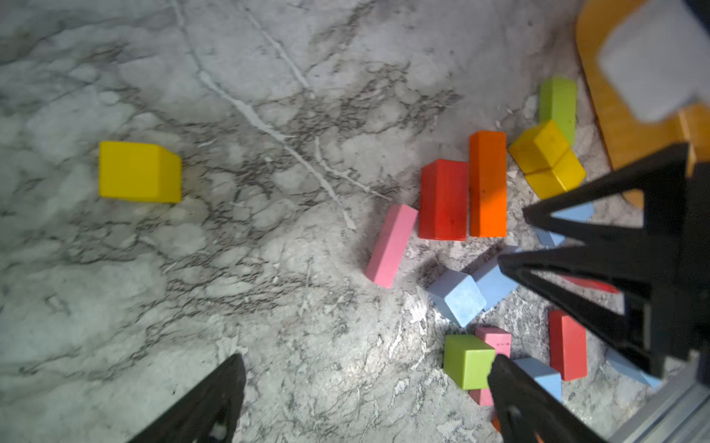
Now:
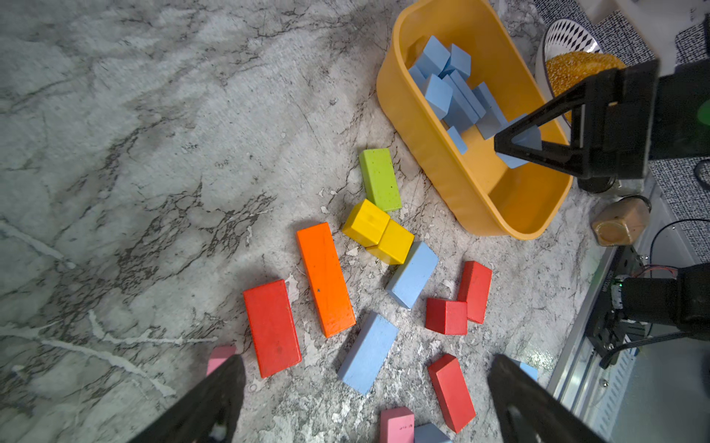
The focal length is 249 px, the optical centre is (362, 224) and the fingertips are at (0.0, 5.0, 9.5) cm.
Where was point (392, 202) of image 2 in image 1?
[569, 135]
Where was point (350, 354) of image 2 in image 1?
[488, 265]
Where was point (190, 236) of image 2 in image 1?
[392, 105]
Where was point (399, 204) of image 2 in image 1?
[573, 141]
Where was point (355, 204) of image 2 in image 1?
[527, 129]
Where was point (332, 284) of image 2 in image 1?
[496, 191]
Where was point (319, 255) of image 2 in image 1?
[491, 161]
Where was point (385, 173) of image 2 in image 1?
[568, 105]
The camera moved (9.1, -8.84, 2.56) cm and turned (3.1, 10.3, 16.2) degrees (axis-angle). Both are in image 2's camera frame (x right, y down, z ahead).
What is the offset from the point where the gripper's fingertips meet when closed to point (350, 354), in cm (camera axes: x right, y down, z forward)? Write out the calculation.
Same point in image 1: (488, 265)
Lens distortion: small
With the camera's turn undone = (488, 265) rotated by (-3.1, -10.3, -16.2) degrees = (445, 247)
Parallax in y = 247 − 354 = -107 px
Pixels from centre = 247 − 224 = 23 px
Depth = (focal length × move down − pixels from centre × move ahead) / parallax = (249 × (-8.84) − 23 × 2.56) / (-107) = (-2201.16 − 58.88) / (-107) = -2260.04 / (-107) = 21.1 cm
Right of the camera ≈ -1.0 cm
Down from the camera ≈ 10.3 cm
From the fingertips = (right, down, depth) − fingertips = (-1.0, 10.3, 21.1) − (0.0, 5.0, 9.5) = (-1.0, 5.3, 11.6) cm
Between the fingers? no
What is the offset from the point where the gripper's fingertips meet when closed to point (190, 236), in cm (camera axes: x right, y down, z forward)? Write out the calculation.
Same point in image 1: (392, 105)
Lens distortion: small
With the camera's turn undone = (392, 105) rotated by (-3.1, -10.3, -16.2) degrees = (316, 123)
Parallax in x = 316 − 190 = 126 px
Pixels from centre = 316 − 362 = -46 px
Depth = (focal length × move right − pixels from centre × move ahead) / parallax = (249 × 9.1 − (-46) × 2.56) / 126 = (2265.9 − (-117.76)) / 126 = 2383.66 / 126 = 18.9 cm
Right of the camera = (x − centre x) × depth / focal length = (190 − 362) × 18.9 / 249 = -13.1 cm
Down from the camera = (y − centre y) × depth / focal length = (236 − 224) × 18.9 / 249 = 0.9 cm
From the fingertips = (right, down, depth) − fingertips = (-13.1, 0.9, 18.9) − (0.0, 5.0, 9.5) = (-13.1, -4.1, 9.4) cm
Between the fingers? no
